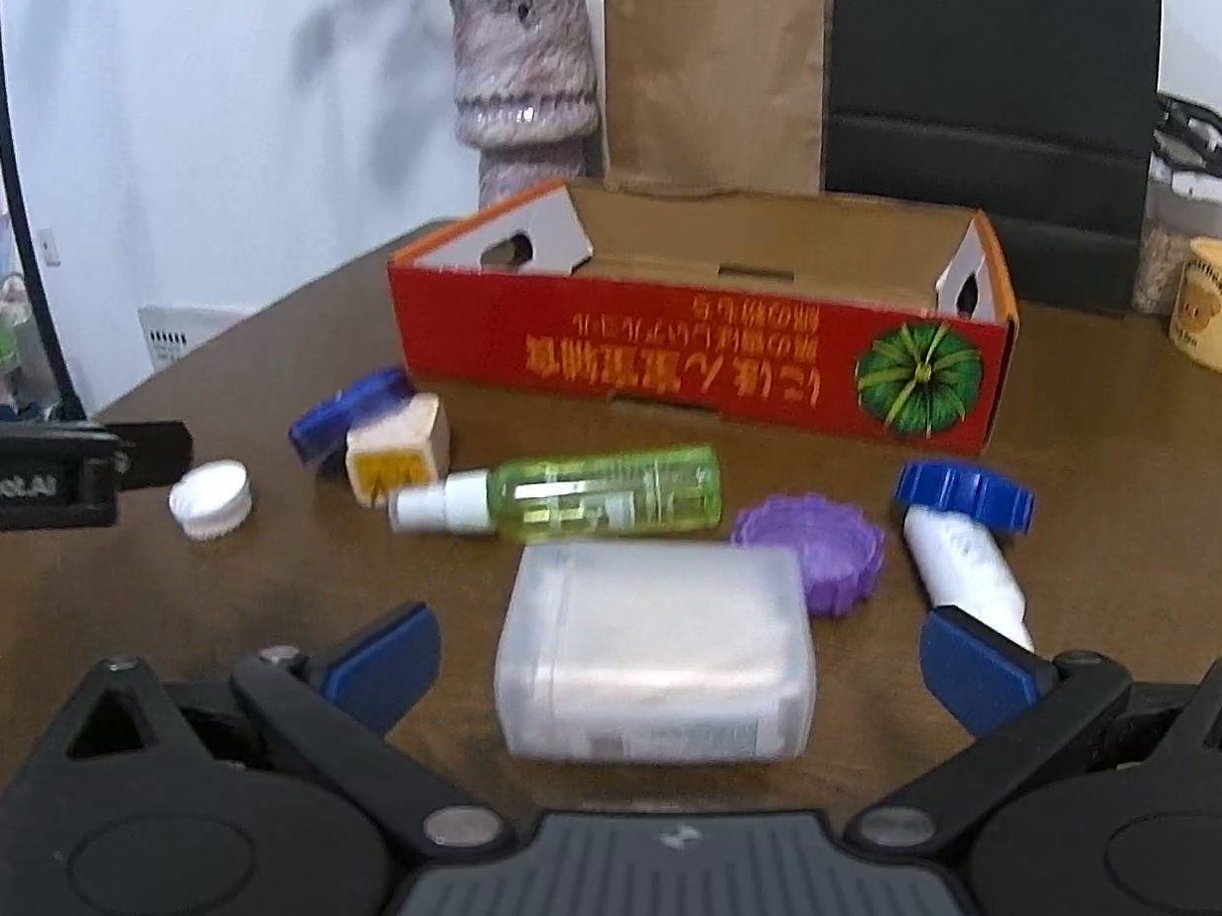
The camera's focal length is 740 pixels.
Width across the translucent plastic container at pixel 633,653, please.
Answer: 3.2 in
